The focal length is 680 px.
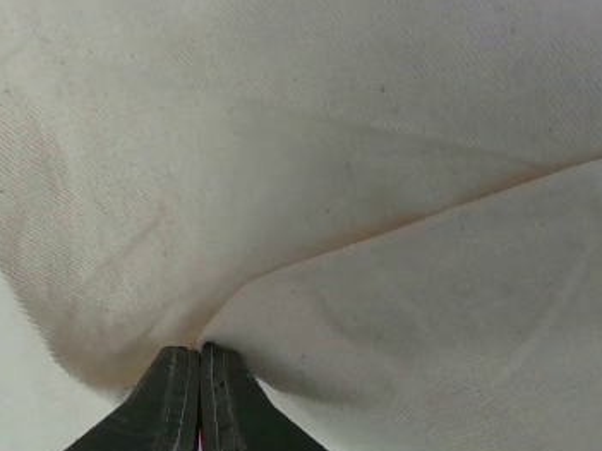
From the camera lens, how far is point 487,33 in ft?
0.414

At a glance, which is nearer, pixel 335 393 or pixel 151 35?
pixel 151 35

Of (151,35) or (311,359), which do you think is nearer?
(151,35)

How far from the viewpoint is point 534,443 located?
0.514 feet

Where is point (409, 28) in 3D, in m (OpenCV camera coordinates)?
(0.019, -0.035, 0.127)

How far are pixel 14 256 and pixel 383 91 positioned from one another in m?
0.091

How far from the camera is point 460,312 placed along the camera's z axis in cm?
14.5

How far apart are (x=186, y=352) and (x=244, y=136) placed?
0.045 metres

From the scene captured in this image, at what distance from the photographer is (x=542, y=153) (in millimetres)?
135

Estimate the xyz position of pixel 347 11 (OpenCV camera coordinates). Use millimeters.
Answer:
(8, -38, 126)

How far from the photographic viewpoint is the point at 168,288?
0.150 meters

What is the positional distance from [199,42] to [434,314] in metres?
0.073

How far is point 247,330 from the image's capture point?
148 mm

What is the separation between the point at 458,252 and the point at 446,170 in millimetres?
17

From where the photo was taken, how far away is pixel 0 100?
133mm

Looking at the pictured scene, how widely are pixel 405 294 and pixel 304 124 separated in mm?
41

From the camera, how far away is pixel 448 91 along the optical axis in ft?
0.425

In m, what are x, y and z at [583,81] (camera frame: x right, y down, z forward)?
(0.049, -0.025, 0.128)

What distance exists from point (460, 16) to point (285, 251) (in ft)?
0.186

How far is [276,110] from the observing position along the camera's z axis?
0.135 meters
